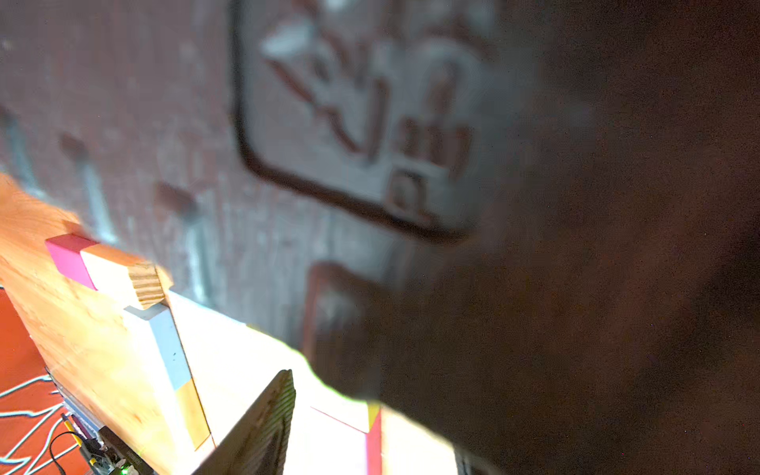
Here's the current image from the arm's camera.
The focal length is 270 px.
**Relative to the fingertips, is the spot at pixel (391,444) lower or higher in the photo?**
In the photo, the spot at pixel (391,444) appears lower than the fingertips.

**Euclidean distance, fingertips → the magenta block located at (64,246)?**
10.1 in from the fingertips.

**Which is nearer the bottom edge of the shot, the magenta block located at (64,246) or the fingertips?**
The fingertips are closer to the bottom edge than the magenta block located at (64,246).

